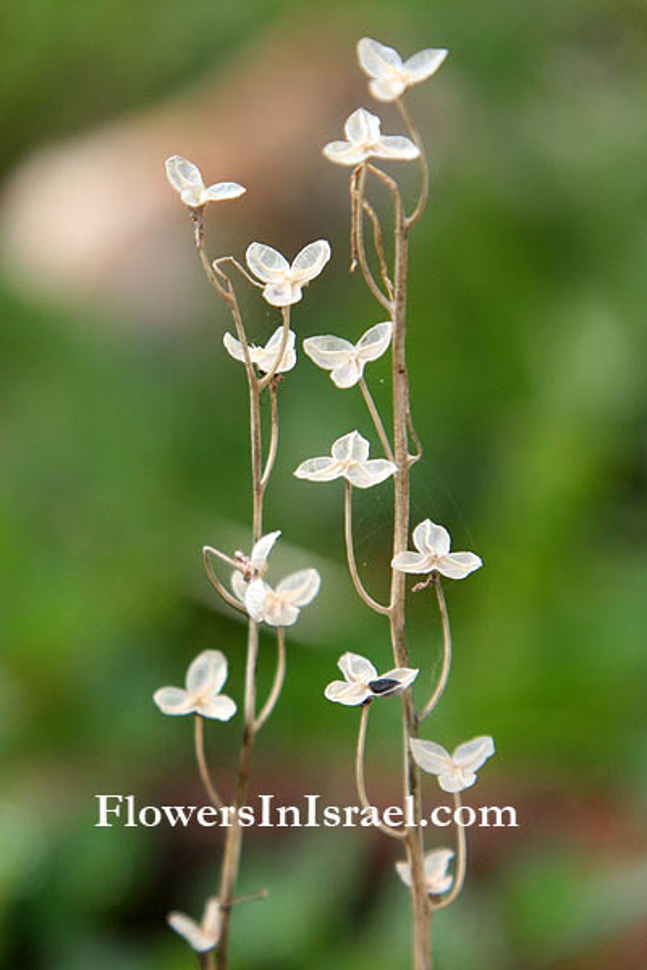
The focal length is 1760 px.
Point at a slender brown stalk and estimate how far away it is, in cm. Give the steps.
Location: (251, 624)
Edge pixels: (199, 210), (225, 967)
Size in the image = sqrt((225 - 199)^2 + (967 - 210)^2) = 757 px
Actual size: about 6.8 cm
Depth = focal length * actual size / size in the image = 1760 * 6.8 / 757 = 15.8 cm
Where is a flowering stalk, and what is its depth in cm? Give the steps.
Location: (246, 569)
Edge pixels: (227, 964), (240, 188)
Size in the image = sqrt((240 - 227)^2 + (964 - 188)^2) = 776 px
Actual size: about 7.0 cm
Depth = focal length * actual size / size in the image = 1760 * 7.0 / 776 = 15.9 cm
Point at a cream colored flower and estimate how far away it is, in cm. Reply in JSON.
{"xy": [348, 464], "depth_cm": 15.6}
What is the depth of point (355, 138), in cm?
14.7
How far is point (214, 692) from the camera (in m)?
0.164
